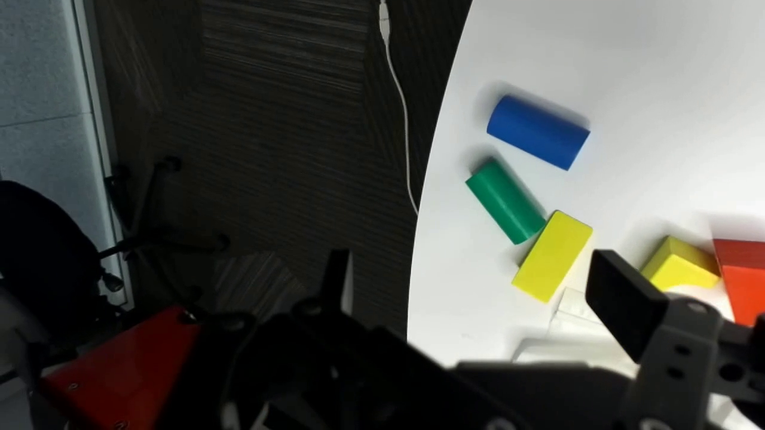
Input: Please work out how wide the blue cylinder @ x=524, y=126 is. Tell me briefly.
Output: Close to 0.029 m.
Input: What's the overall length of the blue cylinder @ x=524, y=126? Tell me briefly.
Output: Estimated 0.060 m.
